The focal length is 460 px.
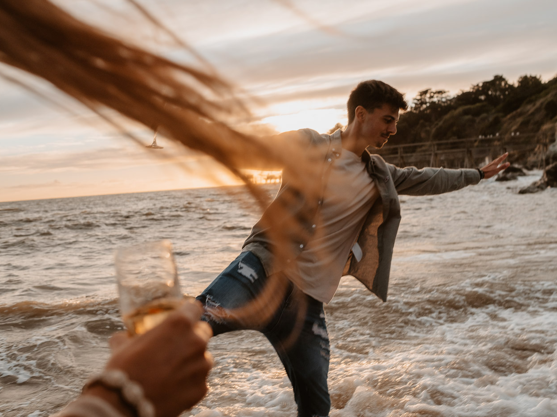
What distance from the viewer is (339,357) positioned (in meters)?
4.73

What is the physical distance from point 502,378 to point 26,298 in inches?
285

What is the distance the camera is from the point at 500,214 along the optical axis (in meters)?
15.3

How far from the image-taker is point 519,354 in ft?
14.5

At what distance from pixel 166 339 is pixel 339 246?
8.29ft

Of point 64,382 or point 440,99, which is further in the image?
point 440,99

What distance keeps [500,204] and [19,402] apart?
60.4 feet

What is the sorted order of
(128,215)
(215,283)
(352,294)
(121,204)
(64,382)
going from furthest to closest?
(121,204)
(128,215)
(352,294)
(64,382)
(215,283)

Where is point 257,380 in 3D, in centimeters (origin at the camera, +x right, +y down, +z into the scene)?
(-20, 163, 436)

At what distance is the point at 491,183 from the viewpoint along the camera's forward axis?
30.4 m

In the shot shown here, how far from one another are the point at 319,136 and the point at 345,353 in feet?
8.67

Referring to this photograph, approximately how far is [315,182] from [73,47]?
0.45 m

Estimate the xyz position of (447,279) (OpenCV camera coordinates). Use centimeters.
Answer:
(273, 115, 734)

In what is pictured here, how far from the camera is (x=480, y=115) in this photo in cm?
5554

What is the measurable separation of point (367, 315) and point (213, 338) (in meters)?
2.02

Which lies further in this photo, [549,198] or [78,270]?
[549,198]

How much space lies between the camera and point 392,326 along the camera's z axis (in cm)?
554

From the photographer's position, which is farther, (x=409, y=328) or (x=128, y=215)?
(x=128, y=215)

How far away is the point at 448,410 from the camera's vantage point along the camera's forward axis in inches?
140

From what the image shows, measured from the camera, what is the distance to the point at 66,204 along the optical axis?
7277cm

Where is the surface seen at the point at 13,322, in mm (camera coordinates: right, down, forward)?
(-3685, 1594, 6500)

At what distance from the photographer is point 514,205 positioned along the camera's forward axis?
57.7ft

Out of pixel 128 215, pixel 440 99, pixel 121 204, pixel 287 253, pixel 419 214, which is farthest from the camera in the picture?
pixel 440 99
